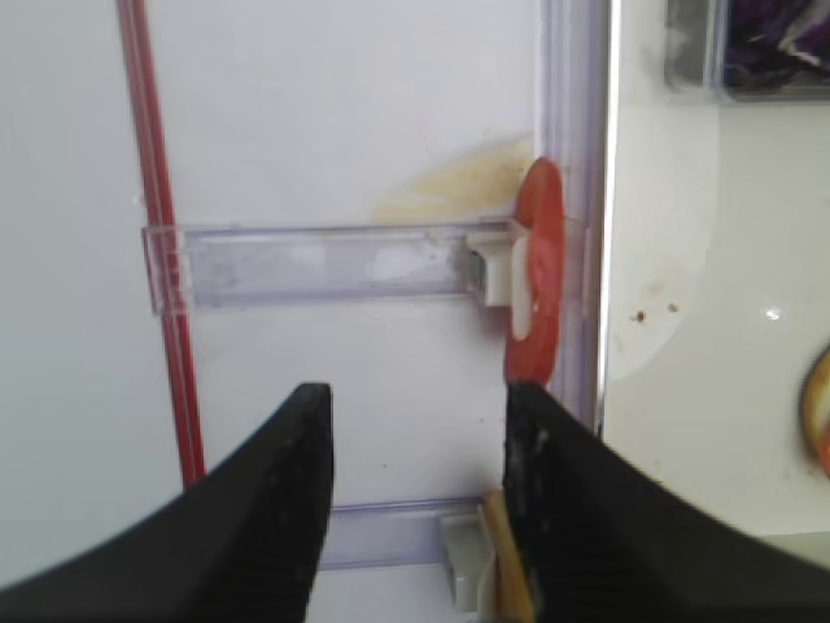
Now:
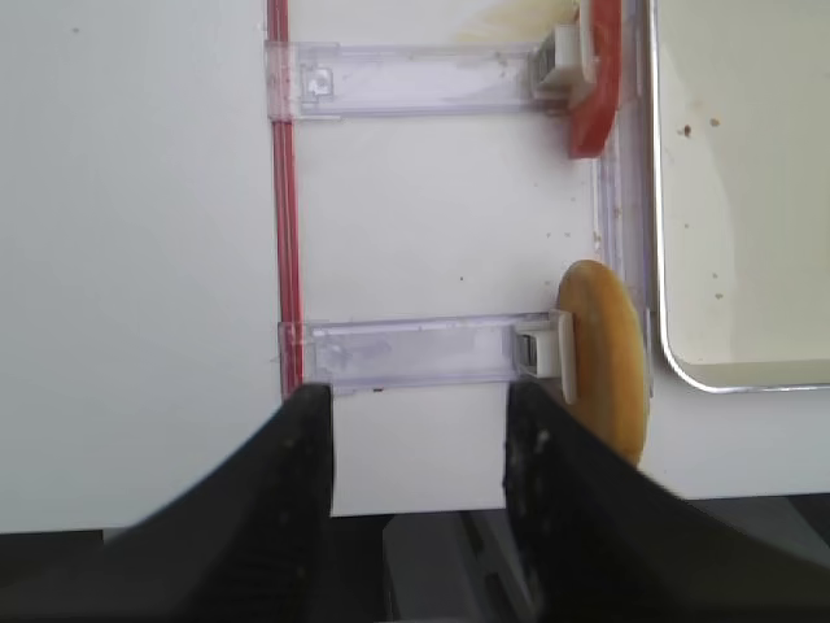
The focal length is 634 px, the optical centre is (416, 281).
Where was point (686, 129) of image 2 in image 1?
[640, 315]
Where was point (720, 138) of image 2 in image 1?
[677, 321]
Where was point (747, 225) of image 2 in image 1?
[695, 409]
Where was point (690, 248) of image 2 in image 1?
[631, 433]
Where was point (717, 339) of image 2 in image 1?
hidden
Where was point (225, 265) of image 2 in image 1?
[122, 464]
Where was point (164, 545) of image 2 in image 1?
on the gripper
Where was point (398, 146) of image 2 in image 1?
[312, 335]
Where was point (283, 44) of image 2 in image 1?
[168, 229]
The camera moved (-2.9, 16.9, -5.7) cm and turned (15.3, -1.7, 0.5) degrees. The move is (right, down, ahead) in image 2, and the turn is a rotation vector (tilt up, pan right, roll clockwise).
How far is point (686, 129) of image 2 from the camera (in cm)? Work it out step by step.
Same point in image 1: (640, 315)
Lens distortion: small
Without the rotation = (640, 315) rotated by (-15.3, 1.7, -0.5) degrees = (675, 491)
Disparity in y = 491 - 129 = 362 px
Pixels from centre = 491 - 281 = 210 px
Depth = (focal length * move down - pixels from centre * move ahead) / disparity = (634 * 16.9 - 210 * (-5.7)) / 362 = (10714.6 - (-1197)) / 362 = 11911.6 / 362 = 32.9 cm
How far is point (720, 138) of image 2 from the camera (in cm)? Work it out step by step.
Same point in image 1: (677, 321)
Lens distortion: small
Without the rotation = (677, 321) rotated by (-15.3, 1.7, -0.5) degrees = (716, 497)
Disparity in y = 497 - 138 = 359 px
Pixels from centre = 497 - 281 = 216 px
Depth = (focal length * move down - pixels from centre * move ahead) / disparity = (634 * 16.9 - 216 * (-5.7)) / 359 = (10714.6 - (-1231.2)) / 359 = 11945.8 / 359 = 33.3 cm
